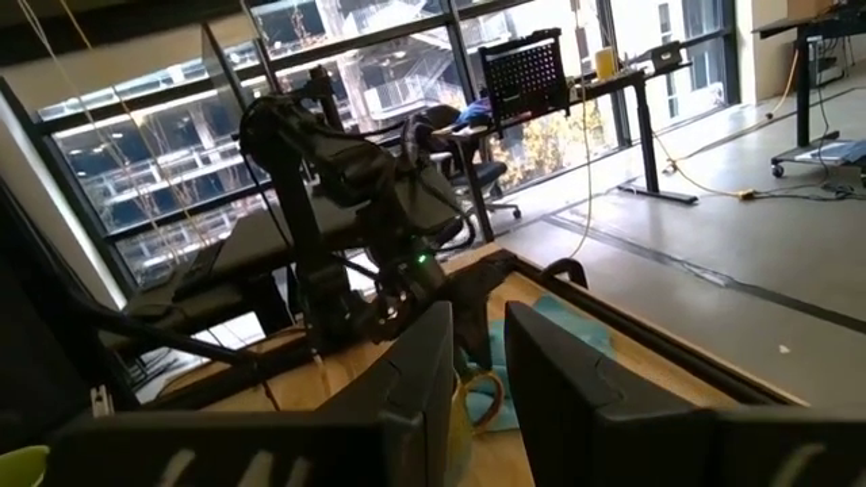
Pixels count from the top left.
(1) side-to-side offset of the green mug seen at [22, 461] from fingertips
[a] 26.9 cm to the right
[b] 26.9 cm to the left
Solution: [b]
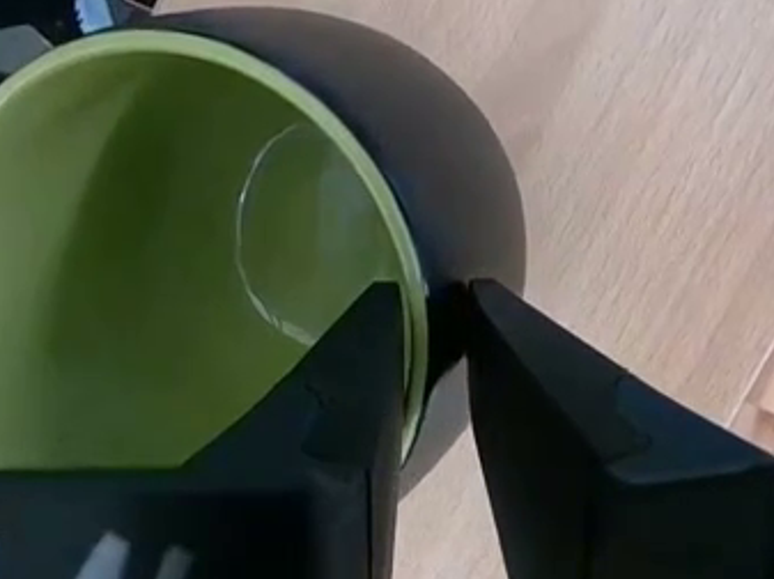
(2) side-to-side offset of the green mug seen at [230, 164] from fingertips
[a] 4.1 cm to the left
[b] 4.1 cm to the right
Solution: [a]
